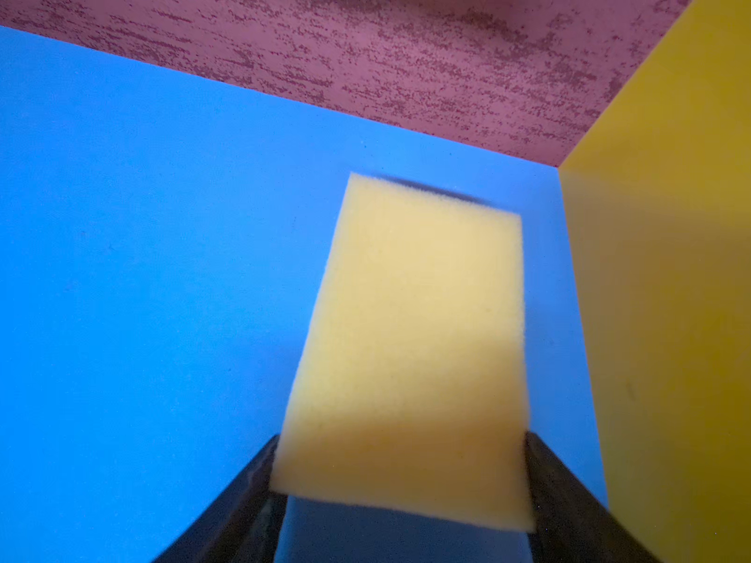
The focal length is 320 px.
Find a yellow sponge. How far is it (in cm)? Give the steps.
Position in the image: (417, 317)
Edges: (400, 510), (466, 202)
Span in pixels = √((466 - 400)² + (510 - 202)²) = 315 px
Physical span ≈ 9.6 cm
Distance = focal length · physical span / span in pixels = 320 · 9.6 / 315 = 9.8 cm
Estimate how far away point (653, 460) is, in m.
0.10
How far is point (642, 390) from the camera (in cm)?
11.2
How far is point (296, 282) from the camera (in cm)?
13.0
